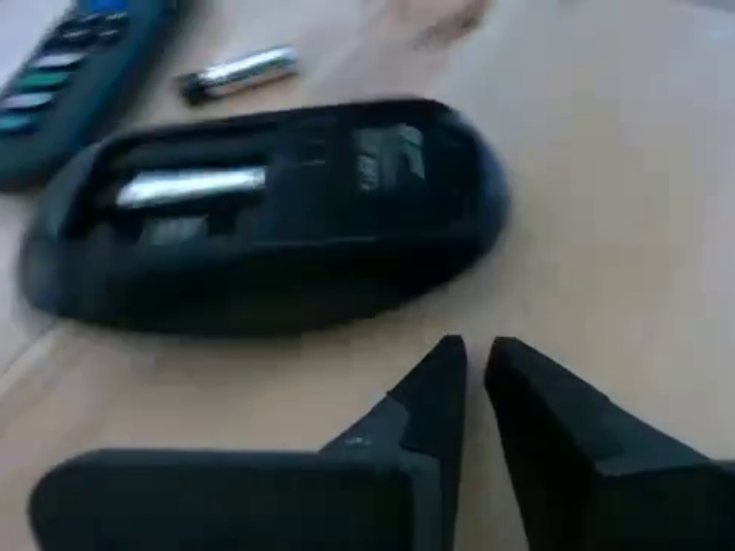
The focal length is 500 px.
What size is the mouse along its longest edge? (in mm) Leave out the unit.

113

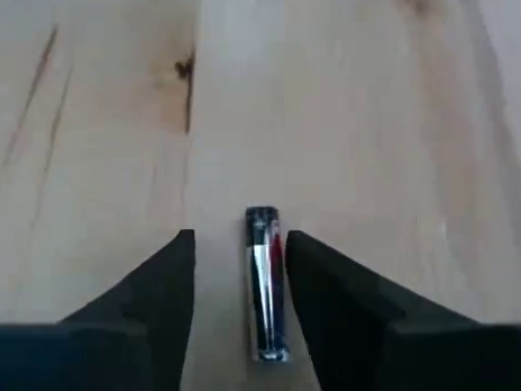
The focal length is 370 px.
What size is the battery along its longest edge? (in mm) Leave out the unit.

38

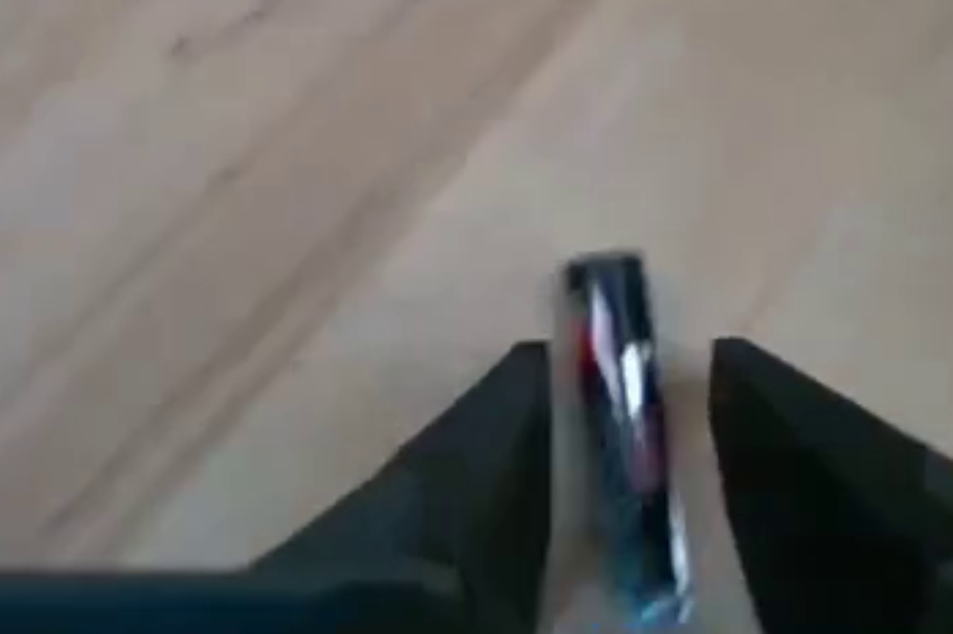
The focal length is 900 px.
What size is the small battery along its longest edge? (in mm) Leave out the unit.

40

